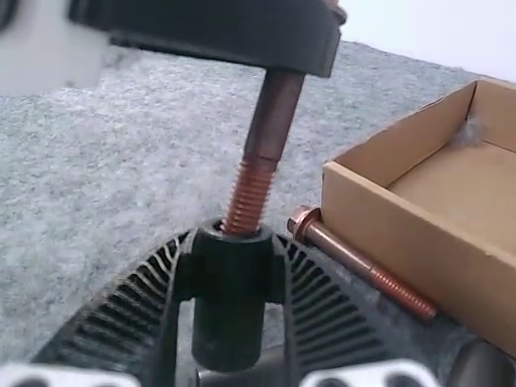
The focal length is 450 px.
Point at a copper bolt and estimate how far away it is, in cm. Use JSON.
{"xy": [305, 224], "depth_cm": 21.4}
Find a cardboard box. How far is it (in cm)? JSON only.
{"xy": [443, 225], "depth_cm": 16.7}
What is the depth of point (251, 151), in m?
0.12
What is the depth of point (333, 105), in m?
0.36
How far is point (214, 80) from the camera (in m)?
0.41
